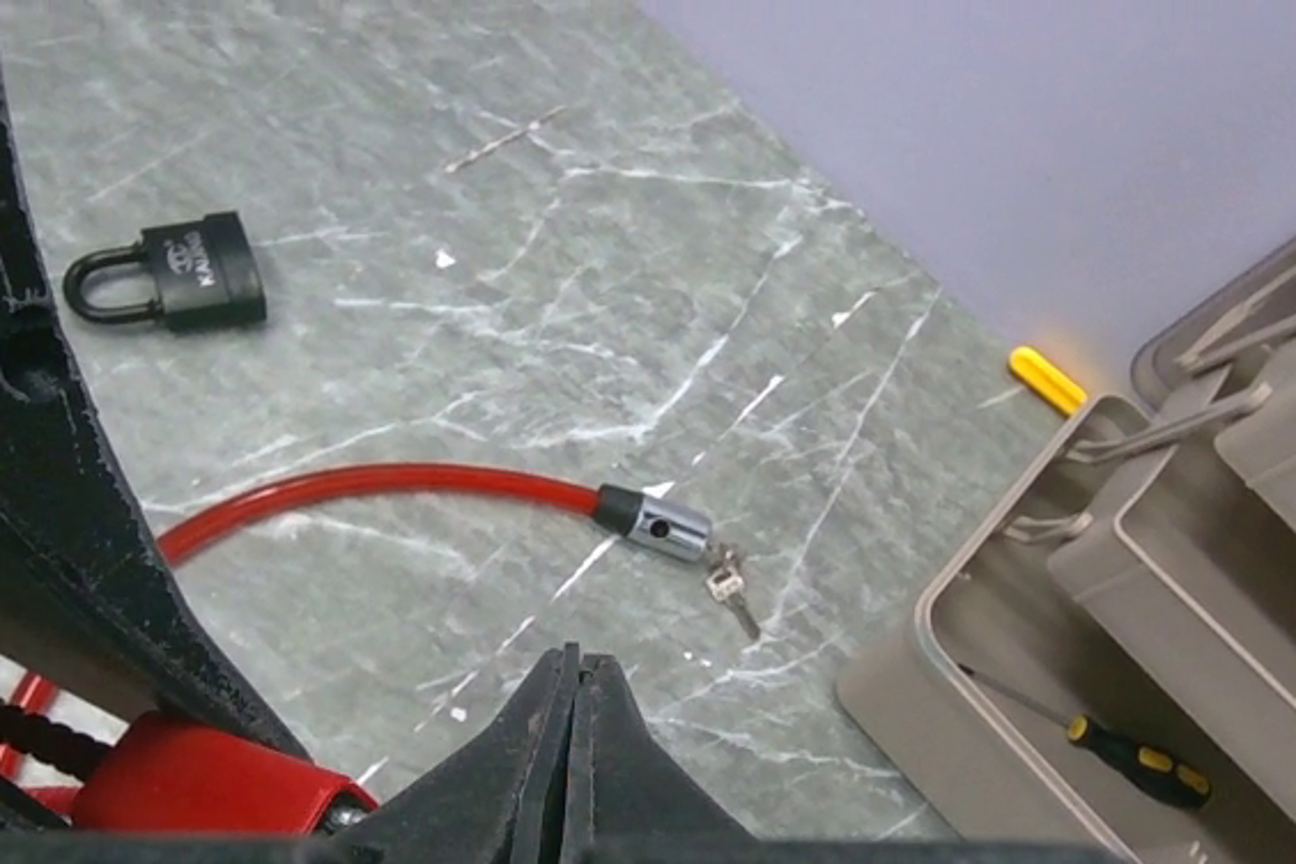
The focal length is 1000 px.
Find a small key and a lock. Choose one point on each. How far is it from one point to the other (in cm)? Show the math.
Small key: at (722, 580), depth ≈ 53.1 cm
Lock: at (194, 253), depth ≈ 48.2 cm
Gap across the image ≈ 30.7 cm
Depth gap = 53.1 - 48.2 = 4.9 cm
Straight-line distance = sqrt(gap across the image^2 + depth gap^2) = sqrt(30.7^2 + 4.9^2) = 31.1 cm
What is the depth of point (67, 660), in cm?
11.6
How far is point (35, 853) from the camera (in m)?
0.033
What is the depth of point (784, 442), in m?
0.587
